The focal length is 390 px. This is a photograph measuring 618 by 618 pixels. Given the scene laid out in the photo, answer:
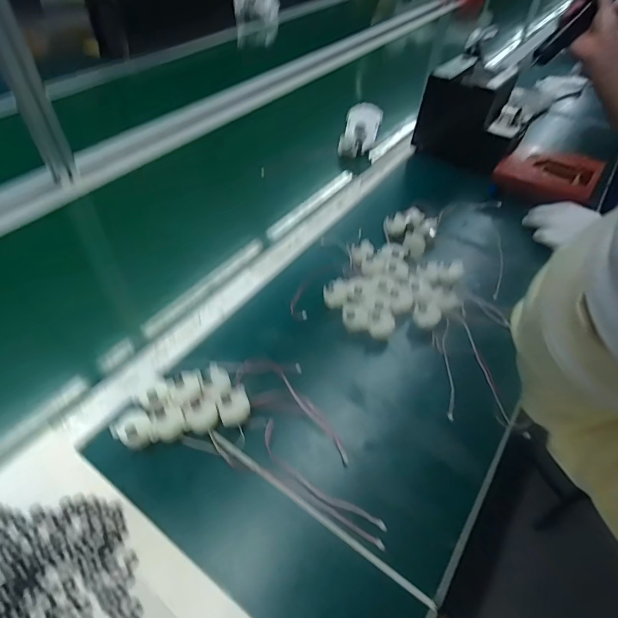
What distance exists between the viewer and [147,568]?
31.2 centimetres

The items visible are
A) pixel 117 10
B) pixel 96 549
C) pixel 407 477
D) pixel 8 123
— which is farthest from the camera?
pixel 117 10

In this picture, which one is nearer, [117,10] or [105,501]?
[105,501]

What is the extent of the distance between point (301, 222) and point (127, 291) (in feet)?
1.572

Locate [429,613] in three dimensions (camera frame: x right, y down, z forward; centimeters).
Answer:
(9.6, 24.5, 31.0)

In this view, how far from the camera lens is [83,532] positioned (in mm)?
326

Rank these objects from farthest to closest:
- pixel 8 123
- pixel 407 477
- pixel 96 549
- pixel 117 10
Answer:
pixel 117 10
pixel 8 123
pixel 407 477
pixel 96 549

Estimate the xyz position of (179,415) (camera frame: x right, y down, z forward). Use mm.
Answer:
(-134, 111, 387)

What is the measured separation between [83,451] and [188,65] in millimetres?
1465

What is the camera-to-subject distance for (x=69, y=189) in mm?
725

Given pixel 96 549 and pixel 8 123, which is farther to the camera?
pixel 8 123

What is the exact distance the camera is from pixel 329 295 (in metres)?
0.513

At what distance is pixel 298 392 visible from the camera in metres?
0.428

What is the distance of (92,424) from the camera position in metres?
0.397

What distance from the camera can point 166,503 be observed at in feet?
1.142

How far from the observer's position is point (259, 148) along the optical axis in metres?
0.858

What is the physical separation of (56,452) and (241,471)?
0.190 m

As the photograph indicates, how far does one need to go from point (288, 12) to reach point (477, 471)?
2010 mm

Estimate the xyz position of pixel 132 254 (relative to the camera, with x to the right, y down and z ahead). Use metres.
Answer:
(-0.415, -0.128, 0.885)

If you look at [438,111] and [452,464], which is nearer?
[452,464]

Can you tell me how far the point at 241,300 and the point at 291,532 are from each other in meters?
0.296

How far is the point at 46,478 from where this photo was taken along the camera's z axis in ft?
1.148

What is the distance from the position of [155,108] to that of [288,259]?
1154mm
